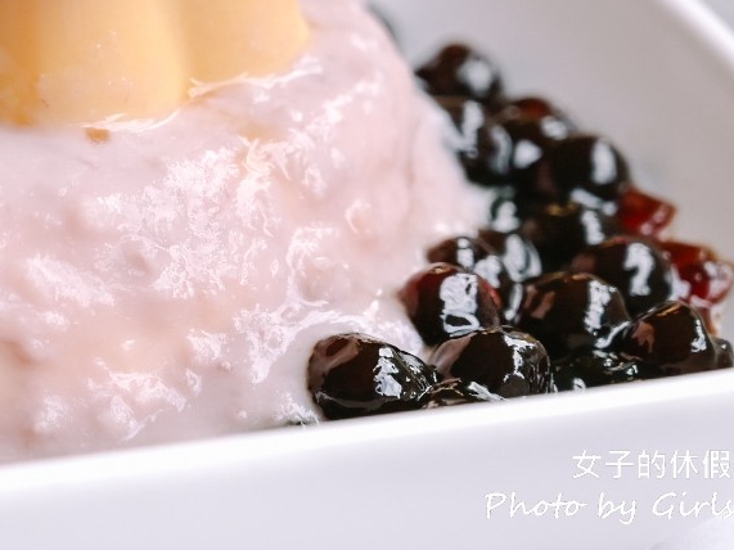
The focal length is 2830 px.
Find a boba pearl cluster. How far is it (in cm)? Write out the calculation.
Pixel: (534, 270)
Endpoints: (310, 396), (663, 201)
Span in pixels = sqrt((663 - 310)^2 + (396 - 201)^2) = 403 px
True span ≈ 4.5 cm
Distance from the camera = focal length * true span / span in pixels = 2830 * 4.5 / 403 = 31.6 cm
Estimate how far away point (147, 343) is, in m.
0.299
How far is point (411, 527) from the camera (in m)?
0.272
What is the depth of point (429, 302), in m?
0.311
